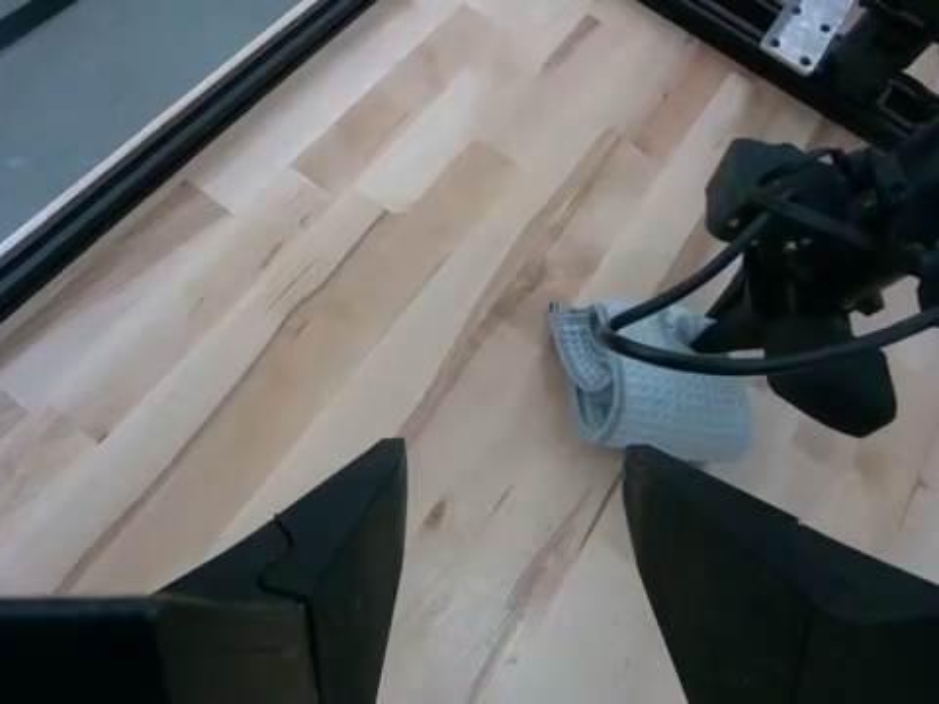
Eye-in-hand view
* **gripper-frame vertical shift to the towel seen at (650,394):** down by 8.8 cm
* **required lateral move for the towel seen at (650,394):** right
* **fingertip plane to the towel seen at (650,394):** 24.0 cm
